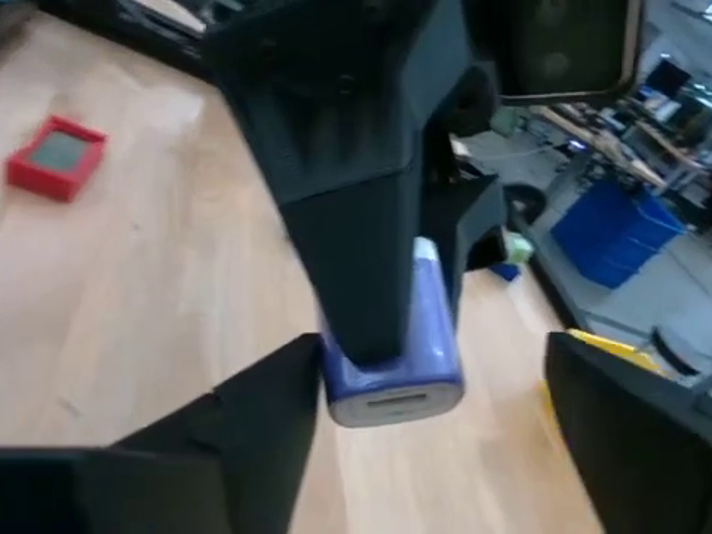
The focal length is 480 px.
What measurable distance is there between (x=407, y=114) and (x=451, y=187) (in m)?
0.063

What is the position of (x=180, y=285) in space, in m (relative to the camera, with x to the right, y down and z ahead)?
(-0.106, 0.011, 0.299)

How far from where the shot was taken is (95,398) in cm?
22.8

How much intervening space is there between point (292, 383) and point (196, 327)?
216 millimetres

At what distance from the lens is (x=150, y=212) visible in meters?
0.332

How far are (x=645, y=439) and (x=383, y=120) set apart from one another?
0.073m

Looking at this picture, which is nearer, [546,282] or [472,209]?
[472,209]

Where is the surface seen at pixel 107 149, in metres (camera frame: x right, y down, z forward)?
(-0.178, -0.085, 0.355)

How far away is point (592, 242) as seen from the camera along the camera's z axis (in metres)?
2.855

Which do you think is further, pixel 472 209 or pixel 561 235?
pixel 561 235

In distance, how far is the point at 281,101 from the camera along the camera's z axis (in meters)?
0.103

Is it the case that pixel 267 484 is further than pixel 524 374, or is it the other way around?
pixel 524 374

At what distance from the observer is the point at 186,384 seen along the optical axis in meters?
0.255

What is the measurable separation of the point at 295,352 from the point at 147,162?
1.058 feet

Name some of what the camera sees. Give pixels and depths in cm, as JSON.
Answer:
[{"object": "block", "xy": [399, 364], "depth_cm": 9.3}]

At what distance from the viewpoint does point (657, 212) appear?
8.894 ft

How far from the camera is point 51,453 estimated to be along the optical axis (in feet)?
0.121

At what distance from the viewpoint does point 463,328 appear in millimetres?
416
